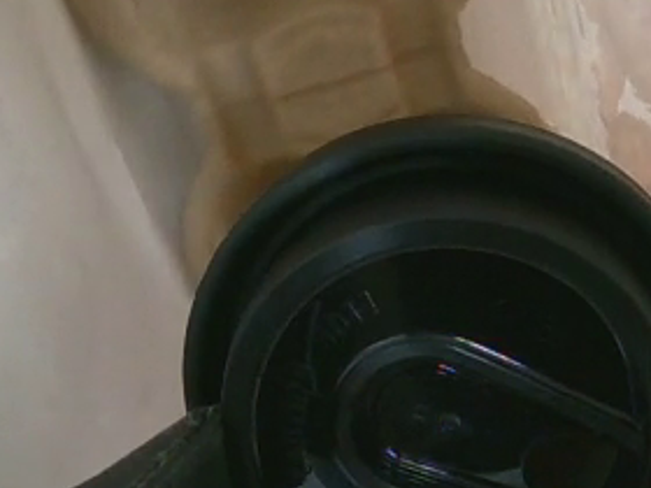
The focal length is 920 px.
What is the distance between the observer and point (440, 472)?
5.29 inches

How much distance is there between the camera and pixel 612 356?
0.125 m

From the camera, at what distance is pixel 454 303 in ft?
0.420

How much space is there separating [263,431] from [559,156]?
0.060m

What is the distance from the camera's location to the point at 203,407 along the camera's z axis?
14.2 centimetres

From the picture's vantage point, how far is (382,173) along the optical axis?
135mm

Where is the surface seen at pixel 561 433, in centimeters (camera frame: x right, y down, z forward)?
(3.4, 2.8, 12.9)

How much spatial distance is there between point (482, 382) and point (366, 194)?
32 millimetres

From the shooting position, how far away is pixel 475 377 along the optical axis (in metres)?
0.129

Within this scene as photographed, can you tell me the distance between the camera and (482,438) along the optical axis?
132mm

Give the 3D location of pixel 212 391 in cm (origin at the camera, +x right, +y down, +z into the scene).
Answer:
(-1.7, 2.4, 14.7)

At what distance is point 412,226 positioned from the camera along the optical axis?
122mm

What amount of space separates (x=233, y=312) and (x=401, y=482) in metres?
0.036

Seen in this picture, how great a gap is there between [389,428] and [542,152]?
4.6 centimetres

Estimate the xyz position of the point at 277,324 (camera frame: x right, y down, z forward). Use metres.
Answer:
(-0.006, 0.011, 0.130)

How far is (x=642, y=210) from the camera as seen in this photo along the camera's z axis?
128 mm
